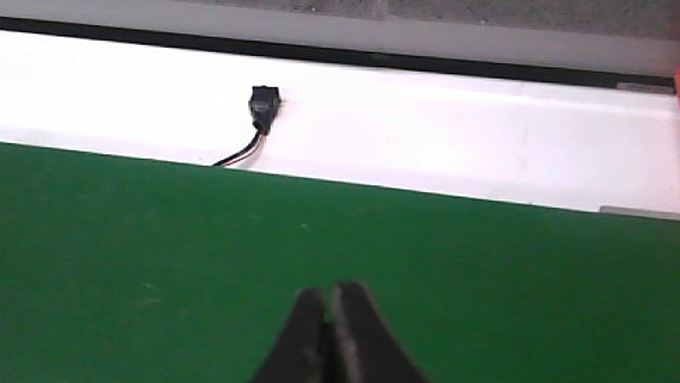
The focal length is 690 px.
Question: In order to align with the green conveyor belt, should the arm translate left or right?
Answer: left

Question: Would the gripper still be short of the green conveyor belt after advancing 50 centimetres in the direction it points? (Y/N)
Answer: N

